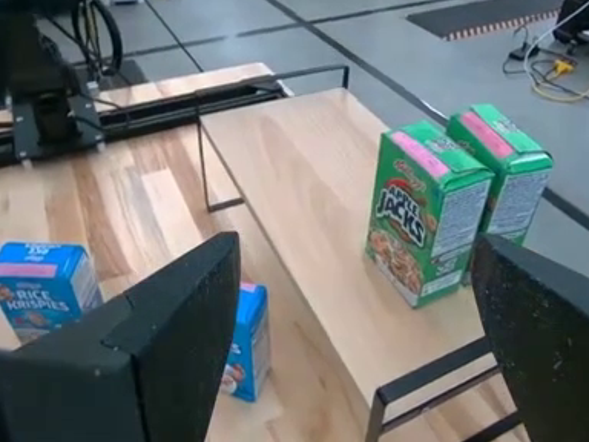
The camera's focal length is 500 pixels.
In the eye-in-hand camera, the up/down gap between the gripper's aim and the blue cereal box at (247,367) is 25.6 centimetres down.
The blue cereal box at (247,367) lies ahead of the gripper tips, along the gripper axis, by 24.7 centimetres.
The green box at (482,129) is located 27.6 centimetres from the end effector's fingertips.
